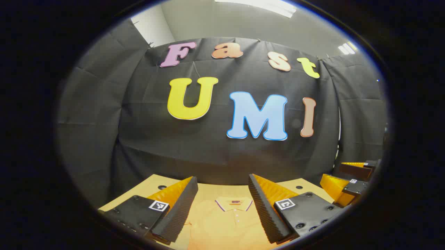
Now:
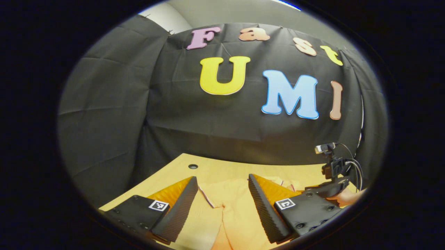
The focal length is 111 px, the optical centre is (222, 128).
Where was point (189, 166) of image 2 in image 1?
[159, 187]
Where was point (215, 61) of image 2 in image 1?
[184, 83]
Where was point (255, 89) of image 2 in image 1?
[221, 113]
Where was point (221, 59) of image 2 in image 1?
[190, 81]
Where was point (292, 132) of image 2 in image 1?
[259, 154]
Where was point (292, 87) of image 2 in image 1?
[259, 109]
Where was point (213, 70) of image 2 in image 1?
[181, 92]
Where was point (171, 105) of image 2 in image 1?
[141, 127]
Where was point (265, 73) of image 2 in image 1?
[232, 95]
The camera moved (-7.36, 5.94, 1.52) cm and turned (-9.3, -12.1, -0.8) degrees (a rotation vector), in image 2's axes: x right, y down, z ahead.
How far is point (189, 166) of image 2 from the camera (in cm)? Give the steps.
Match in image 1: (159, 187)
Lens distortion: too large to triangulate
Depth ≈ 60.6 cm
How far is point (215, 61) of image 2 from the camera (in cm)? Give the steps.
Match in image 1: (184, 83)
Lens distortion: too large to triangulate
Depth ≈ 68.5 cm
